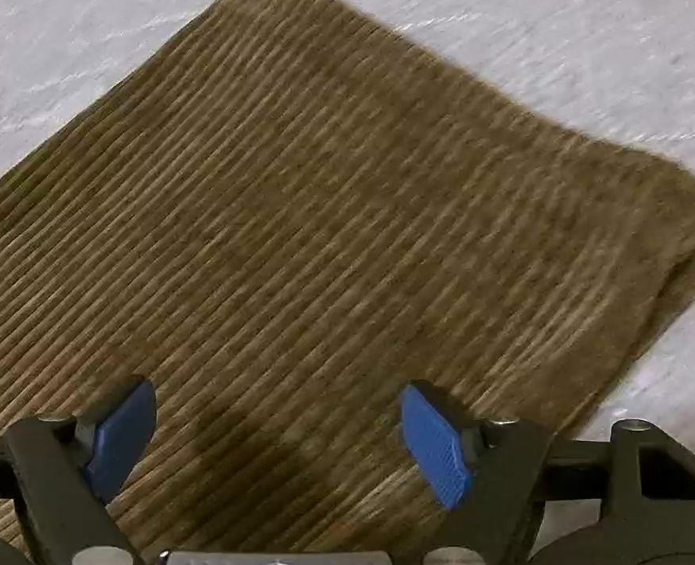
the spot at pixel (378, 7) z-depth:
11.3 inches
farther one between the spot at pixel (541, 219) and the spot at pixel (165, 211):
The spot at pixel (165, 211)
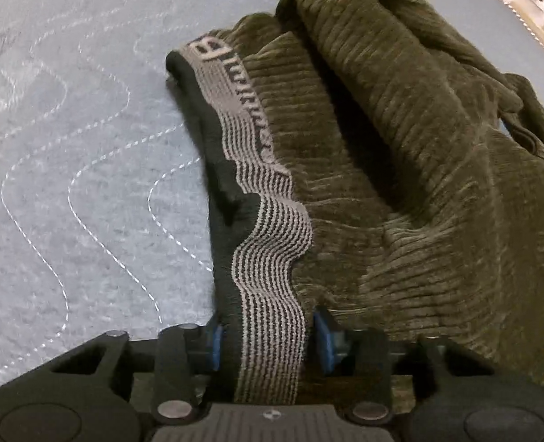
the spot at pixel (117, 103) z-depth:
8.7 inches
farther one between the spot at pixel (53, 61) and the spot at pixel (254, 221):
The spot at pixel (53, 61)
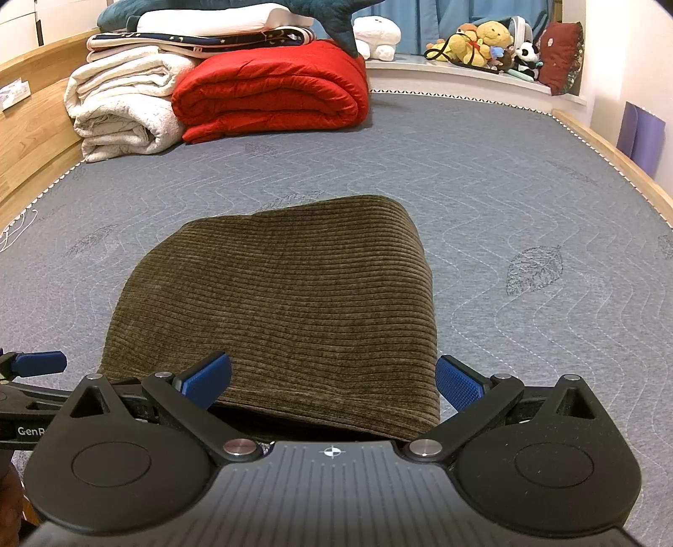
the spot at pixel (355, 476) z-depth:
1.9 inches
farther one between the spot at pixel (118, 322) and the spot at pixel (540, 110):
The spot at pixel (540, 110)
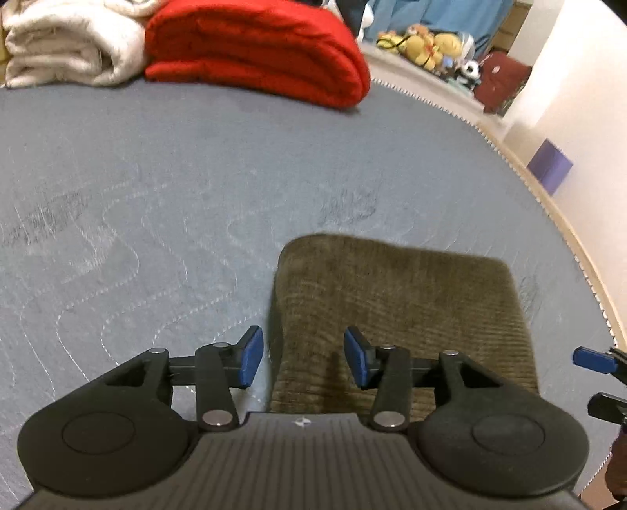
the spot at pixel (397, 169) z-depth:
21.3 inches
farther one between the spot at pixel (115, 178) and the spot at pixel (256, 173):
The spot at pixel (256, 173)
